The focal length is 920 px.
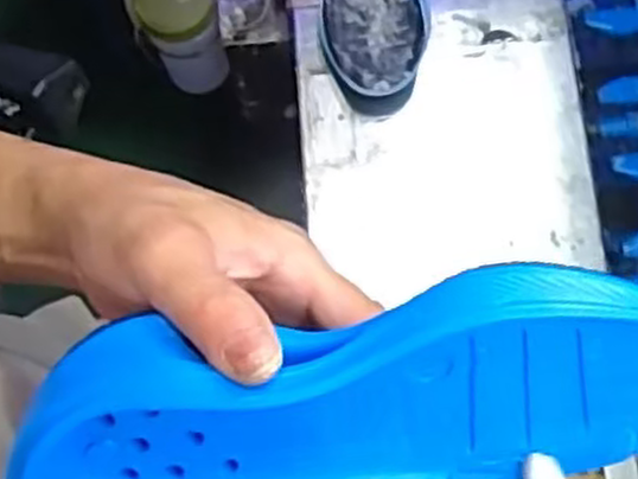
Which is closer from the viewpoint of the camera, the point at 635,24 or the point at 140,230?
the point at 140,230

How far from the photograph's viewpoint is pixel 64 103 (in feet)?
1.407

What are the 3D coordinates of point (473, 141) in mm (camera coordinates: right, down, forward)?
(132, -83, 778)

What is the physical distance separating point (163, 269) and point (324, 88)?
519 millimetres

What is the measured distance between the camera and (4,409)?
1.208 feet

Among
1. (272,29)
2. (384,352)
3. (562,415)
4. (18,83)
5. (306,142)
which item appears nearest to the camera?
(384,352)

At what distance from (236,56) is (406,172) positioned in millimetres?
289

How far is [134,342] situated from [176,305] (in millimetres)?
20

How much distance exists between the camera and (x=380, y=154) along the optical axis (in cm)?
78.5

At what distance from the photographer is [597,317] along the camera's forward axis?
281mm

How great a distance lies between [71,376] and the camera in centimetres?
31.1

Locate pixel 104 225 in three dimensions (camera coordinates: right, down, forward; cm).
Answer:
(-7.7, -0.5, 33.4)

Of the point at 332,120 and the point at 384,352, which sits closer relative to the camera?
the point at 384,352

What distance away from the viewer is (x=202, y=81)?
38.40 inches

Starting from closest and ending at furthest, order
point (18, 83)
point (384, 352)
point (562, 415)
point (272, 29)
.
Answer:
1. point (384, 352)
2. point (562, 415)
3. point (18, 83)
4. point (272, 29)

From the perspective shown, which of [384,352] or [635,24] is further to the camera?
[635,24]

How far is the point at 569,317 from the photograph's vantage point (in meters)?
0.282

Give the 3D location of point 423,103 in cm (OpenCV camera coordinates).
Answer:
(9.1, -11.8, 79.8)

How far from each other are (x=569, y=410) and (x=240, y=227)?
13.6 centimetres

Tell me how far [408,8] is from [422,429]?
1.777ft

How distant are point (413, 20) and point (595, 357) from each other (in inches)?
21.50

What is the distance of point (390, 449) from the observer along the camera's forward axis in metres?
0.336

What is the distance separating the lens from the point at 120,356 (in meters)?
0.308
